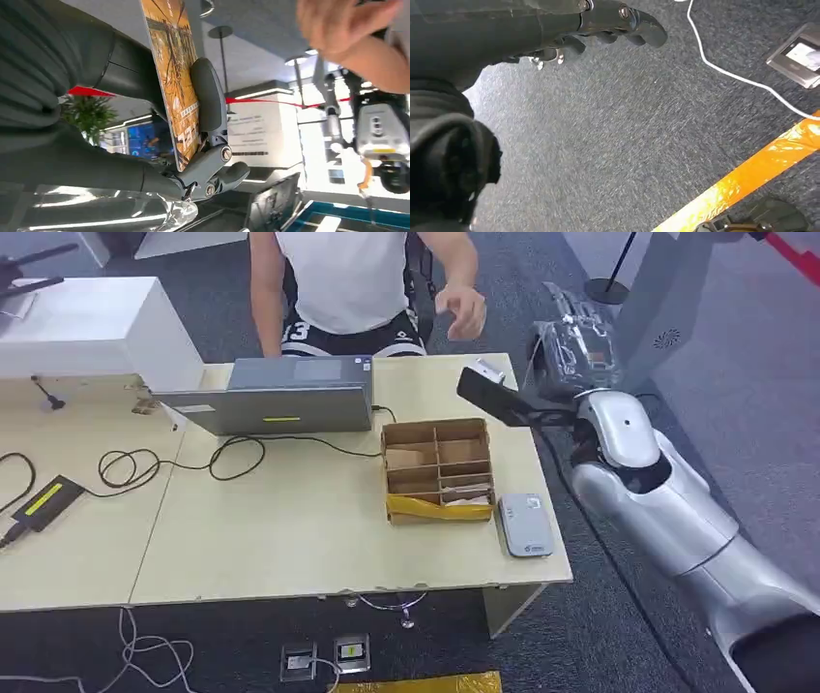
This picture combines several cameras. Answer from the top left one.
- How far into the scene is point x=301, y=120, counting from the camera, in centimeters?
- ~643.9 cm
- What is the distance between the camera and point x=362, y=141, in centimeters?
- ~149.5 cm
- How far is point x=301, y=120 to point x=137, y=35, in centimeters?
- ~561.3 cm
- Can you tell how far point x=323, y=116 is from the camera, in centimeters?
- ~608.1 cm
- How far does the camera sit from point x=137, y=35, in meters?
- ~2.386 m
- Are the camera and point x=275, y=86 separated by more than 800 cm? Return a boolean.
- False
